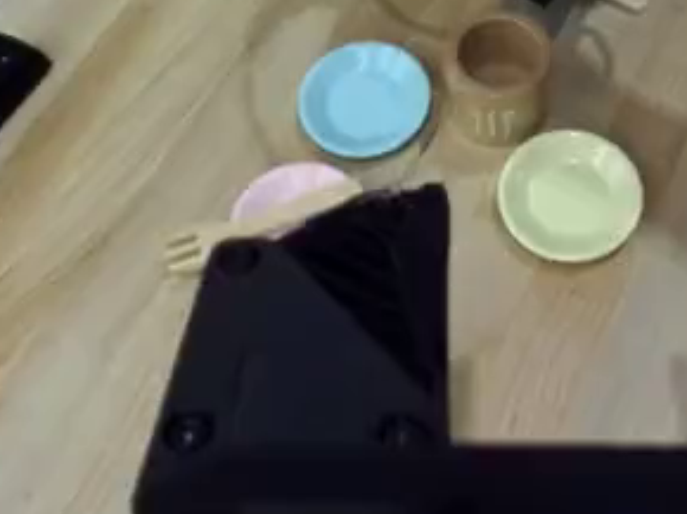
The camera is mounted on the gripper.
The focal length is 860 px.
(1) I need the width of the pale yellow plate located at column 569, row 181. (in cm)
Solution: Roughly 8.0 cm.
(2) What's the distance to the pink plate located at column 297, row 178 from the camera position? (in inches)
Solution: Its depth is about 19.4 in.
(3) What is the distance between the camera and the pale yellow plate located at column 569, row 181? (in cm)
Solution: The camera is 48.9 cm from the pale yellow plate located at column 569, row 181.
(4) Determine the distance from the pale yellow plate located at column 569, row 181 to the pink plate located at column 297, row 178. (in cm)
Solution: roughly 15.5 cm
